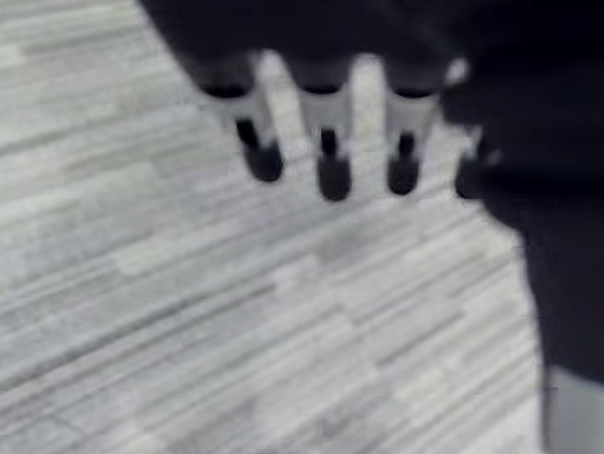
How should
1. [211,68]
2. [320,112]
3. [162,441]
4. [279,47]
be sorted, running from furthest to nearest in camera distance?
[162,441], [320,112], [211,68], [279,47]

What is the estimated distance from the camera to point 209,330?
0.60 meters

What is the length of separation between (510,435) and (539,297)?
68.9 cm

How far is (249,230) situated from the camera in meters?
0.67

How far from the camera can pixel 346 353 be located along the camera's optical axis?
61.7 centimetres

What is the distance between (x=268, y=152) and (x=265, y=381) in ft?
1.51

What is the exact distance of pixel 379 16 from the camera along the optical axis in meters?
0.07

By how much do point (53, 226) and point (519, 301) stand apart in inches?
27.06

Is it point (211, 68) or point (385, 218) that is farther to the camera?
point (385, 218)

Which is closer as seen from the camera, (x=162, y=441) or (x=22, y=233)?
(x=162, y=441)

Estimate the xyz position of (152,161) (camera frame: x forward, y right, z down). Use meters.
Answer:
(0.680, -0.201, -0.087)

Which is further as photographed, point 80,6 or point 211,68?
point 80,6

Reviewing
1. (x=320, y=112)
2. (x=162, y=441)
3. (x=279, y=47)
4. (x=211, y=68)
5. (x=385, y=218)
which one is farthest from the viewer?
(x=385, y=218)

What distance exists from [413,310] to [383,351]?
82 mm

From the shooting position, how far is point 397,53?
89mm

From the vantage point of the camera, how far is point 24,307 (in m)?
0.58

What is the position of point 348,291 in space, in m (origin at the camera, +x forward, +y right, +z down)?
(0.654, 0.069, 0.095)

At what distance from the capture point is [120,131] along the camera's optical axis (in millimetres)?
689

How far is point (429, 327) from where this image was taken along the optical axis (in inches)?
25.64

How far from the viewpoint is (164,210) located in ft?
2.15

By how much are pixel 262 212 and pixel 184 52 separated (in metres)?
0.57

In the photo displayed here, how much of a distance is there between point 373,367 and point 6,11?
707 millimetres

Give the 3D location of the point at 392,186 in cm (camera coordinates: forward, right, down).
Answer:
(18.8, 3.9, -1.7)
